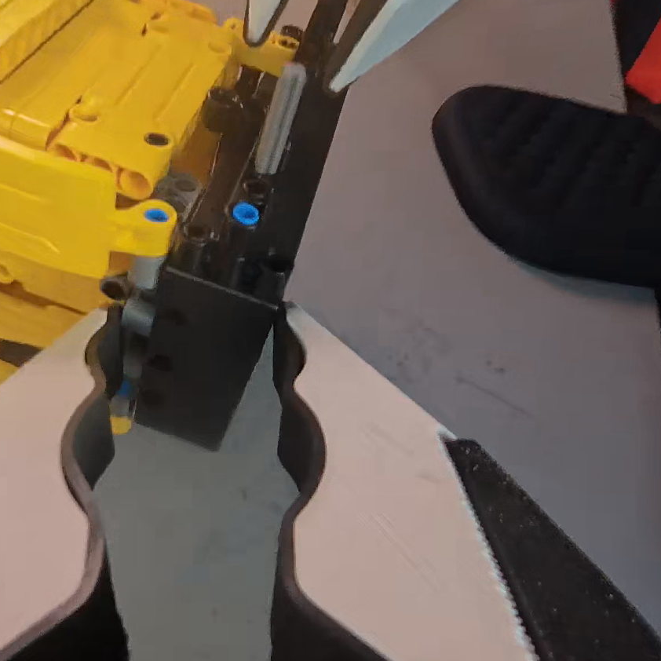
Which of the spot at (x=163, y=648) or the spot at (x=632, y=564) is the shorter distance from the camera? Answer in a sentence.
Between the spot at (x=632, y=564) and the spot at (x=163, y=648), the nearer to the camera turns out to be the spot at (x=163, y=648).
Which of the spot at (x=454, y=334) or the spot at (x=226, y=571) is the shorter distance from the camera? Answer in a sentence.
Between the spot at (x=226, y=571) and the spot at (x=454, y=334), the nearer to the camera turns out to be the spot at (x=226, y=571).
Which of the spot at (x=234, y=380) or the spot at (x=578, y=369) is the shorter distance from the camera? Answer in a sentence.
Between the spot at (x=578, y=369) and the spot at (x=234, y=380), the nearer to the camera turns out to be the spot at (x=234, y=380).
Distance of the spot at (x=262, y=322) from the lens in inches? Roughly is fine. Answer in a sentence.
From the look of it, the spot at (x=262, y=322) is 5 in from the camera.
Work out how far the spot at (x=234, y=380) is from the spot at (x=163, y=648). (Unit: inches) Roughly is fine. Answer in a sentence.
The spot at (x=234, y=380) and the spot at (x=163, y=648) sit about 3 in from each other.
